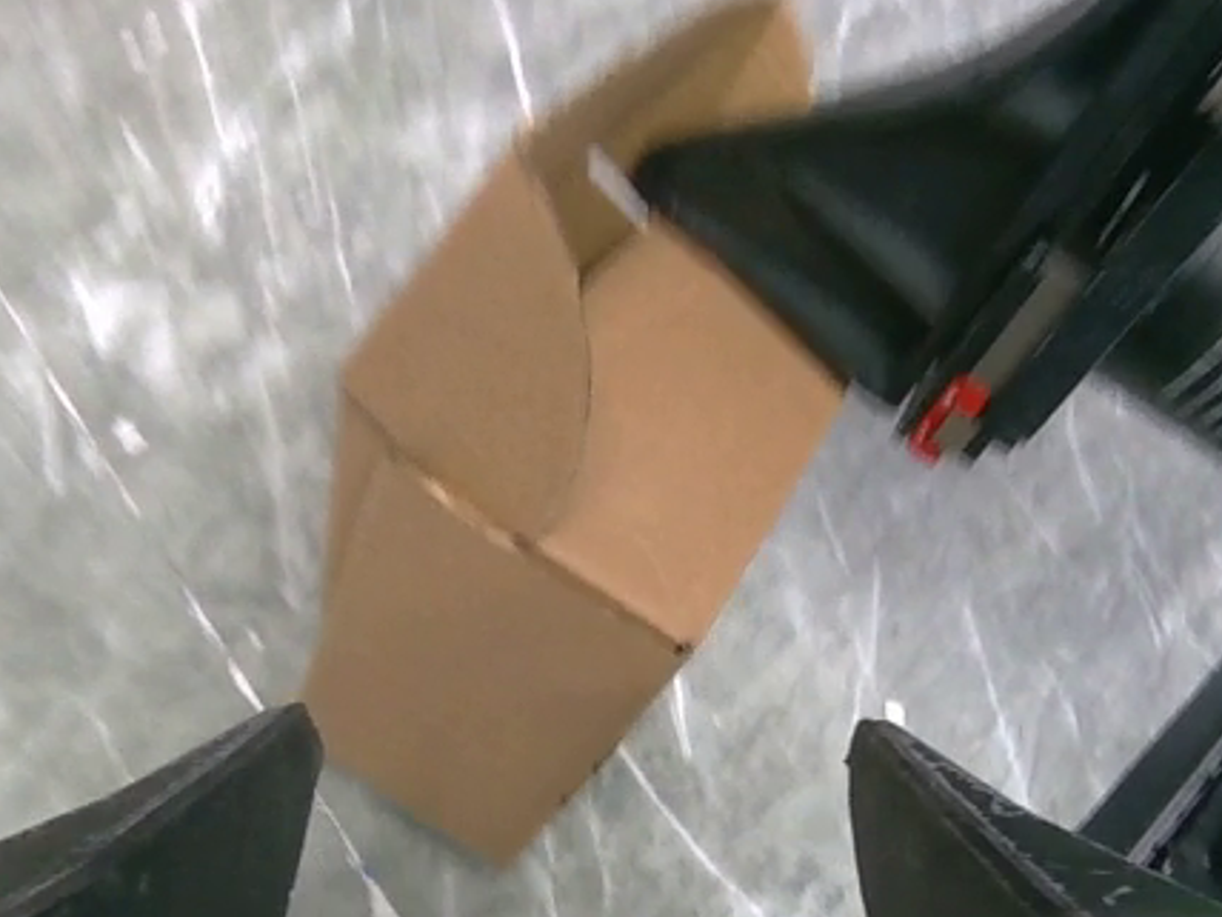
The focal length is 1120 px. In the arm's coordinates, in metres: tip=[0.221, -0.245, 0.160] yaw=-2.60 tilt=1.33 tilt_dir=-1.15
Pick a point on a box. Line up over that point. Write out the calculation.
Box: pixel (541, 615)
Spot straight below the gripper: (321, 895)
Gap right in the picture ≈ 0.010 m
Gap up in the picture ≈ 0.035 m
Picture right, in the arm's axes = (cos(yaw), sin(yaw)) = (cos(-2.60), sin(-2.60)) = (-0.857, -0.516)
Picture up, in the arm's axes = (-sin(yaw), cos(yaw)) = (0.516, -0.857)
Move = gap right * picture right + gap up * picture up = 0.010 * (-0.857, -0.516) + 0.035 * (0.516, -0.857) = (0.009, -0.035) m
Goal = tip + move = (0.221, -0.245) + (0.009, -0.035) = (0.230, -0.280) m
Distance to move = sqrt(0.009^2 + (-0.035)^2) = 0.036 m
Lined up before moving (within 0.02 m)? 0.036 >= 0.02, so no
